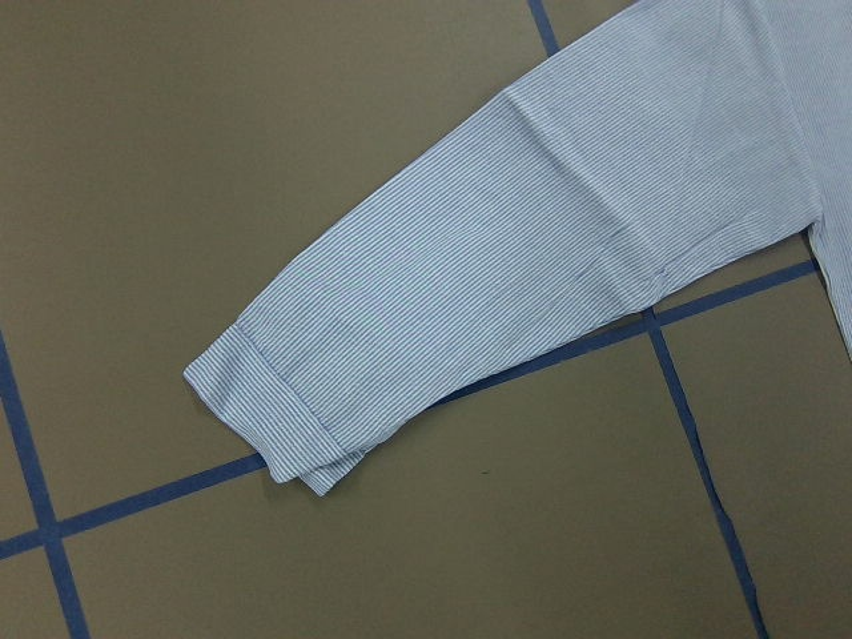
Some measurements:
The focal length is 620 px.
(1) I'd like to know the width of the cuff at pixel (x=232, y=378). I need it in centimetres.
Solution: Around 4.2 centimetres across.
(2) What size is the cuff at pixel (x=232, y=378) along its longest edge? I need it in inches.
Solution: It's 3.9 inches long.
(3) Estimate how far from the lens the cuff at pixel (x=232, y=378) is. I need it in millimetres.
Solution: Its depth is about 380 millimetres.
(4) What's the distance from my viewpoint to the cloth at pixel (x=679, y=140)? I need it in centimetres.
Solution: Looks like 45.3 centimetres.
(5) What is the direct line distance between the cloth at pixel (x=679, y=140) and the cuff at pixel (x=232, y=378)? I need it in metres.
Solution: That's roughly 0.355 metres.
